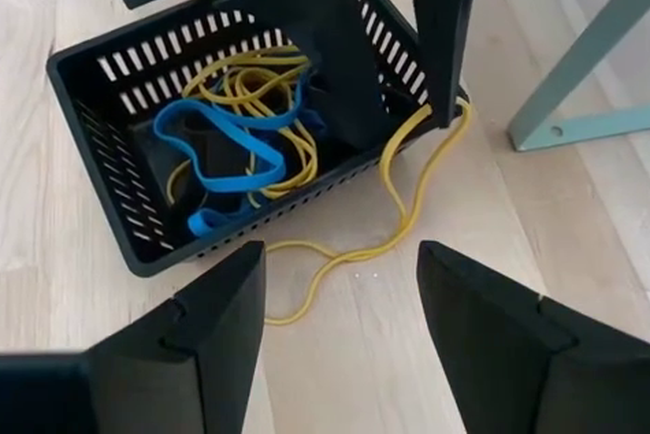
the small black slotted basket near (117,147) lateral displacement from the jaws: Left by 102 millimeters
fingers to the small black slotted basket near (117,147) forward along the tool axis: 111 millimeters
